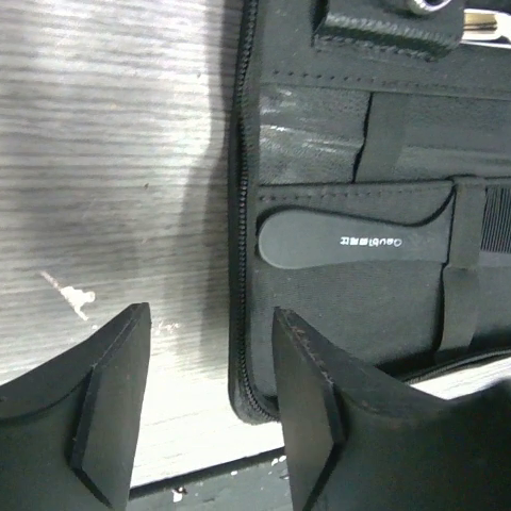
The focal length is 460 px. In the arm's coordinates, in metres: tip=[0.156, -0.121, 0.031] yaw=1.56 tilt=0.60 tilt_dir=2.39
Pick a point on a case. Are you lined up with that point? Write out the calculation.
Case: pixel (428, 169)
Spot straight below the gripper: (183, 284)
Offset right in the image ≈ 0.101 m
Offset up in the image ≈ 0.033 m
Image right, in the arm's axes = (cos(yaw), sin(yaw)) = (cos(1.56), sin(1.56)) = (0.011, 1.000)
Image up, in the arm's axes = (-sin(yaw), cos(yaw)) = (-1.000, 0.011)
Move = offset right × image right + offset up × image up = 0.101 × (0.011, 1.000) + 0.033 × (-1.000, 0.011) = (-0.032, 0.101) m
Goal = tip + move = (0.156, -0.121) + (-0.032, 0.101) = (0.124, -0.020) m
Length of the move = √((-0.032)² + 0.101²) = 0.106 m
Lined up (within 0.02 m)? 0.106 ≥ 0.02, so no
